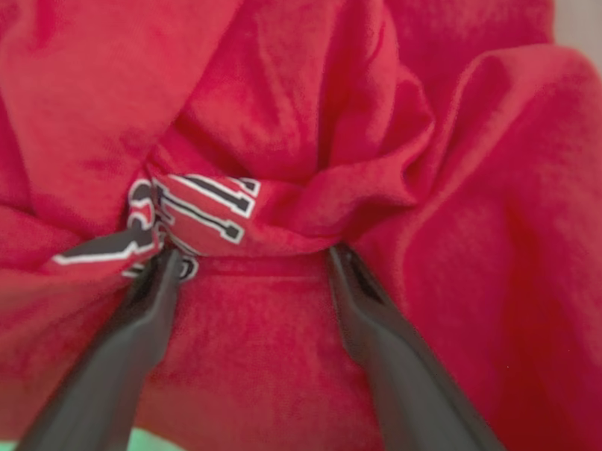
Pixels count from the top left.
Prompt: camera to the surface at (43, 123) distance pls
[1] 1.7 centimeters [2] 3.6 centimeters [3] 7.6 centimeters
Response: [3]

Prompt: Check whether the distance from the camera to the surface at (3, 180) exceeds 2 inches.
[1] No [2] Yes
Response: [2]

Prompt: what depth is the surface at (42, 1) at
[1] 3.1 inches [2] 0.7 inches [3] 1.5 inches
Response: [1]

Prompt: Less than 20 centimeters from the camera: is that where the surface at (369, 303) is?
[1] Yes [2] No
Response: [1]

